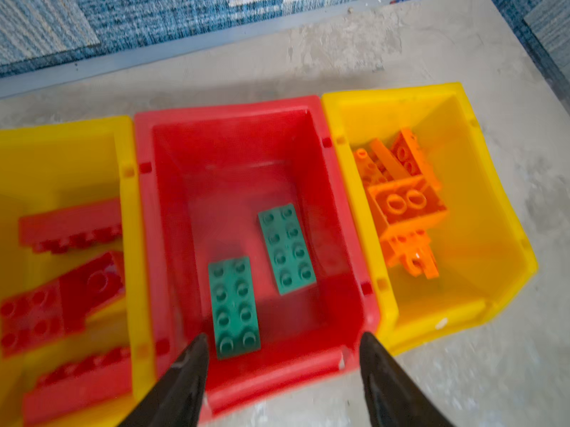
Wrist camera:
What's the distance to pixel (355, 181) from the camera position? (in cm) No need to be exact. I'd say 15 centimeters.
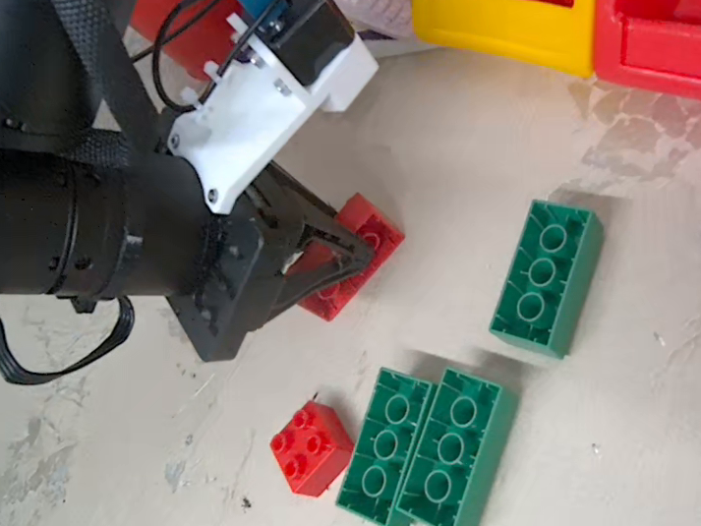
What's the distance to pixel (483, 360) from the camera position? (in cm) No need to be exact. I'd say 32 centimeters.
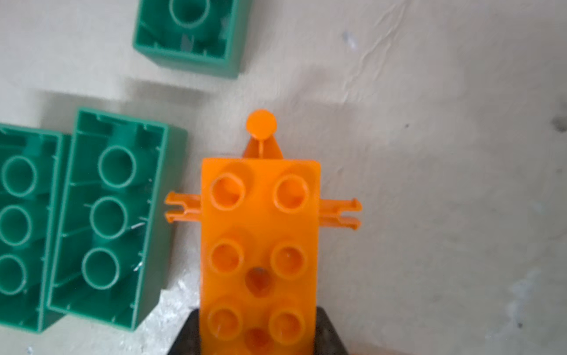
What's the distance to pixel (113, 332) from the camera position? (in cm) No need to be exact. I'd say 12 centimeters.
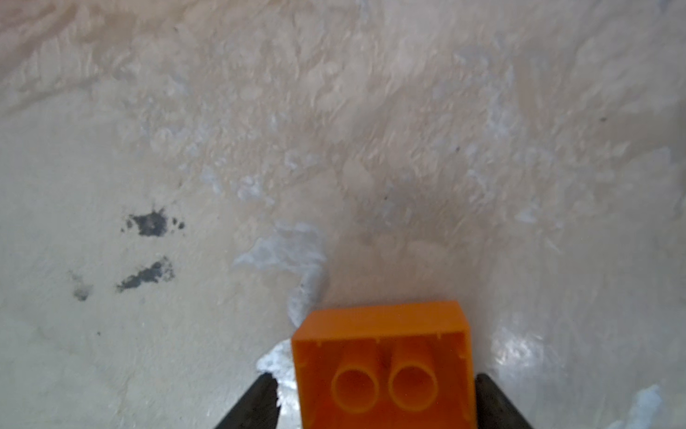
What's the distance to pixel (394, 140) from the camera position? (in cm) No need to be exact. I'd say 10 centimeters.
